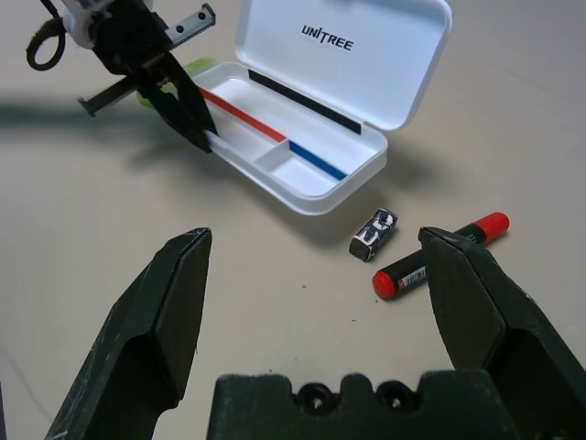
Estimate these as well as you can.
I'd like to know which is nearer the camera: the spot at pixel column 255, row 356 or the spot at pixel column 355, row 211. The spot at pixel column 255, row 356
I'd like to know which is nearer the camera: the spot at pixel column 385, row 192 or the spot at pixel column 406, row 104. The spot at pixel column 406, row 104
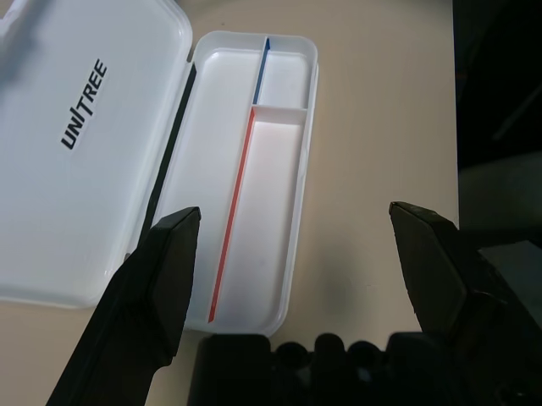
I'd like to know which is nearer the camera: the spot at pixel column 26, row 277 or the spot at pixel column 241, row 79. The spot at pixel column 26, row 277
I'd like to know which is nearer the camera: the spot at pixel column 124, row 382 or the spot at pixel column 380, row 40. The spot at pixel column 124, row 382
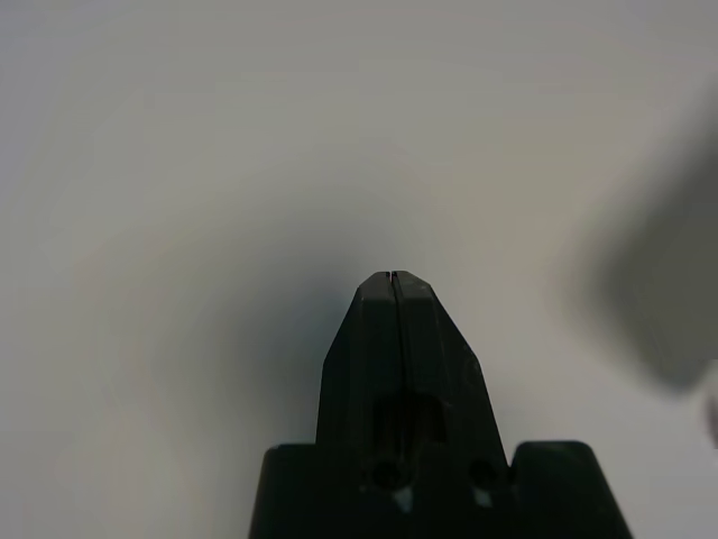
I'd like to know which is nearer the camera: the spot at pixel column 54, row 195 or the spot at pixel column 30, row 412. The spot at pixel column 30, row 412
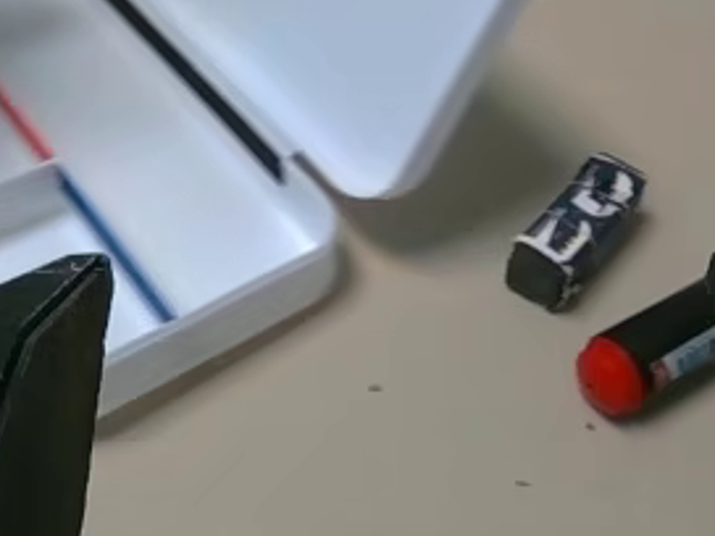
I'd like to know which is nearer the camera: the spot at pixel column 103, row 140 or the spot at pixel column 479, row 526. The spot at pixel column 479, row 526
